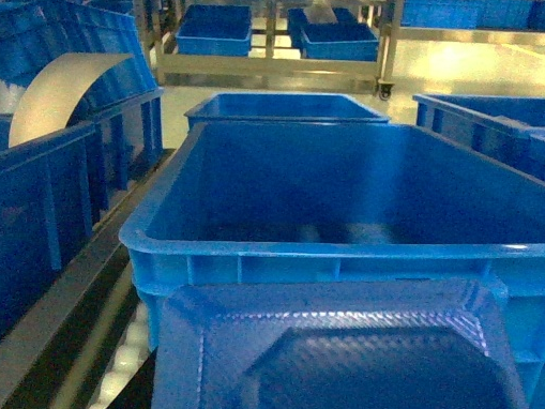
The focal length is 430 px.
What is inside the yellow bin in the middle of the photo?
The bin in the middle is blue, not yellow, and no items can be seen inside it.

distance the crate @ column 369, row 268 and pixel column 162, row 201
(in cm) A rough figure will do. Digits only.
15

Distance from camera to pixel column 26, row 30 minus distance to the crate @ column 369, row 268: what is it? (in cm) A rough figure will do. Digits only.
37

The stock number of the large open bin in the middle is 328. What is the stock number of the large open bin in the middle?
Its stock number is 328.

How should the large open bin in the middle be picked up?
Grip it firmly by the rim on two opposite sides and keep it level as you lift.

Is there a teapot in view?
No, there is no teapot in view.

